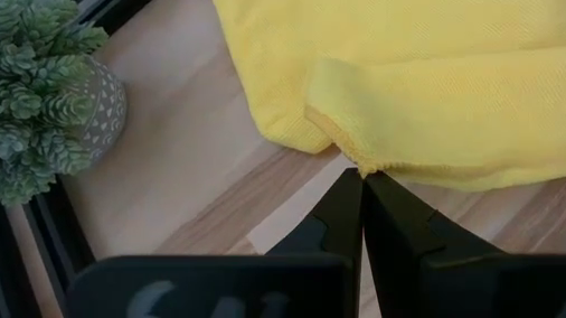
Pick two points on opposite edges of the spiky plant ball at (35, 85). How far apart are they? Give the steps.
True size ≈ 11.7 cm
Edge pixels: (35, 0), (35, 194)
Size in pixels = 194 - 0 = 194 px
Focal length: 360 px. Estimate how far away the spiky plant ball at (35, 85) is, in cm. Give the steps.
Distance from the camera = focal length × true size / size in pixels = 360 × 11.7 / 194 = 21.7 cm
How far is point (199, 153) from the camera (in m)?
0.269
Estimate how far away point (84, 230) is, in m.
0.276
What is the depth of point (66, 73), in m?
0.211
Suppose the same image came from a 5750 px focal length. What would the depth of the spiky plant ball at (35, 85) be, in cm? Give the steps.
Distance from the camera = focal length × true size / size in pixels = 5750 × 11.7 / 194 = 346.8 cm
